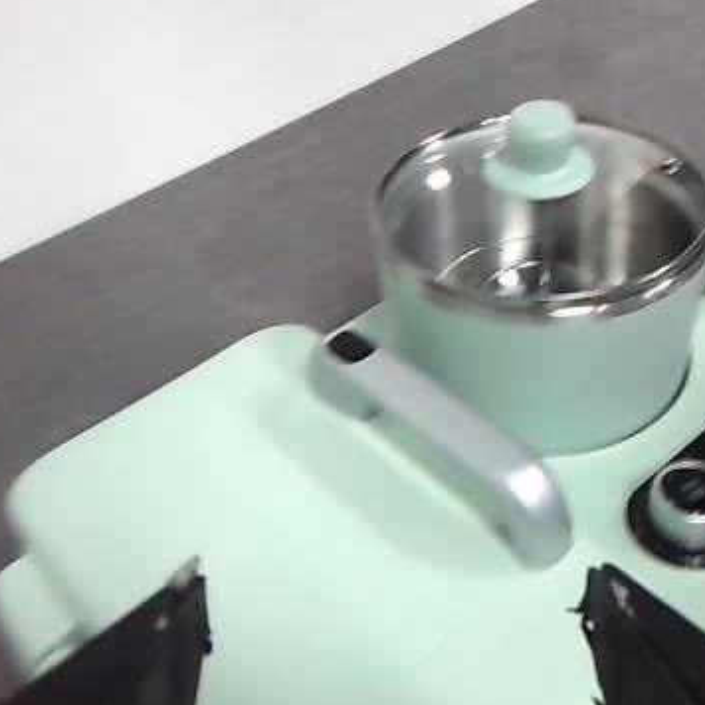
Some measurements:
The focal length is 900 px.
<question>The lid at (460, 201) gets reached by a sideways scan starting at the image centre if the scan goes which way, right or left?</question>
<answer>right</answer>
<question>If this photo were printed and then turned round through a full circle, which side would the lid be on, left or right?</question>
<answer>right</answer>
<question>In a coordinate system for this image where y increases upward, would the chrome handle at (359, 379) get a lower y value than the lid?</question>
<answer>yes</answer>
